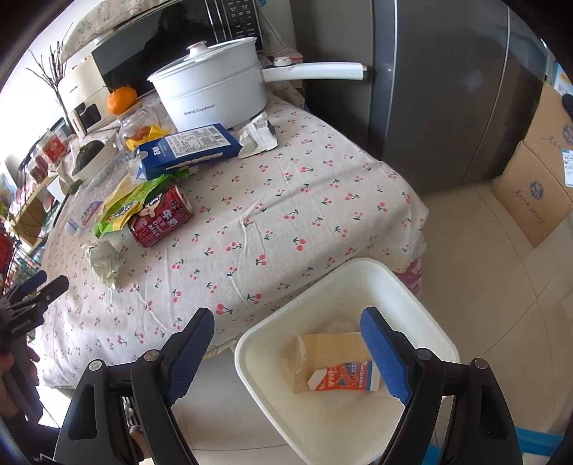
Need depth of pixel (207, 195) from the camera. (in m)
Approximately 0.300 m.
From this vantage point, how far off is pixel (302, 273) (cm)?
It's about 22.7 cm away.
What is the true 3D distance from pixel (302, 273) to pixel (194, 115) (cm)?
About 34.7 cm apart.
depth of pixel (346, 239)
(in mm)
I'd estimate 231 mm.
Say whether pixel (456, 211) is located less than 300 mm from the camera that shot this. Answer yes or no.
No.
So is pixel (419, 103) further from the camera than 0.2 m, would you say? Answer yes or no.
Yes.
